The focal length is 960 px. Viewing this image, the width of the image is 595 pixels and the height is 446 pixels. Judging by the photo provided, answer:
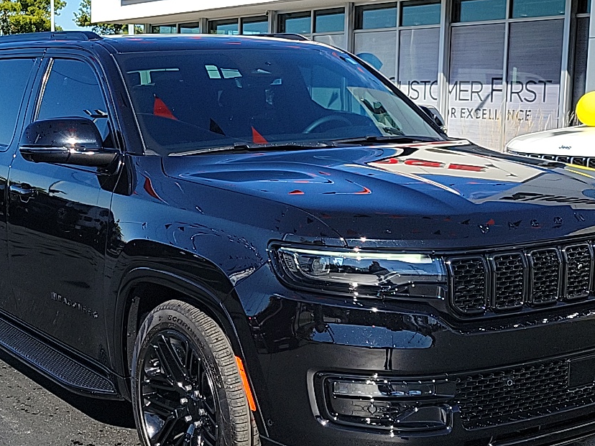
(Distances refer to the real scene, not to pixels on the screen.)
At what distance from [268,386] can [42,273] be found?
1775 mm

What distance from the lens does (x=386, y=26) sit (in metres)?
21.9

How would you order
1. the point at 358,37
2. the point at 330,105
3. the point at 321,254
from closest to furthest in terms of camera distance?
the point at 321,254 < the point at 330,105 < the point at 358,37

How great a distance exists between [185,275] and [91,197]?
0.84 meters

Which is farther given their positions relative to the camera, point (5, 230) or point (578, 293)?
point (5, 230)

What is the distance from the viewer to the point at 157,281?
11.6 ft

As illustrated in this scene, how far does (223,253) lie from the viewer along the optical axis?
3.24 meters

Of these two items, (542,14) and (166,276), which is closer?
(166,276)

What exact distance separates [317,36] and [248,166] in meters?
20.1

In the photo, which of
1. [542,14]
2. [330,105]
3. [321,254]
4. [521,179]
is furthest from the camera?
[542,14]

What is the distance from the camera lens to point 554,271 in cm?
322

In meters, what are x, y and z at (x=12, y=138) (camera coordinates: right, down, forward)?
(-1.47, -0.44, 4.87)

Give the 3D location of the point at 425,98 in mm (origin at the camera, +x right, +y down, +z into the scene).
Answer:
(2746, -2686, 20992)

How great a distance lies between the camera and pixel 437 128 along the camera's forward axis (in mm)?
4903

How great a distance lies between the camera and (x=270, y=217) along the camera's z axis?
315cm

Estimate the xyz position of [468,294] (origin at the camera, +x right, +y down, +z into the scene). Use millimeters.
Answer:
(527, 224, 3030)

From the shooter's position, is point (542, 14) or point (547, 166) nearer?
point (547, 166)

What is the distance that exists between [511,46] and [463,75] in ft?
4.61

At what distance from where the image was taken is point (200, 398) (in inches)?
136

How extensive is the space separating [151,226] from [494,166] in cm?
141

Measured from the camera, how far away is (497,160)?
13.5 ft

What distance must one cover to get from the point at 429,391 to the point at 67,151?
1.79 m

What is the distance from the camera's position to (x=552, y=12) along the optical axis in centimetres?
1810
